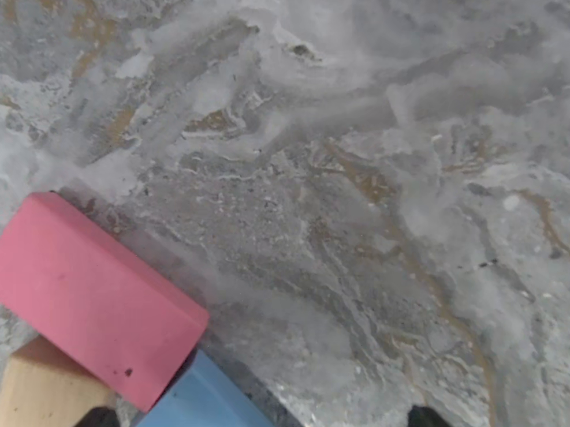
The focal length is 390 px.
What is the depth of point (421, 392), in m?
0.126
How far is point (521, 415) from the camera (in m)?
0.127
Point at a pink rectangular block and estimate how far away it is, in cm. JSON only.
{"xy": [62, 274], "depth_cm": 10.9}
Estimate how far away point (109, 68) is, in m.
0.121
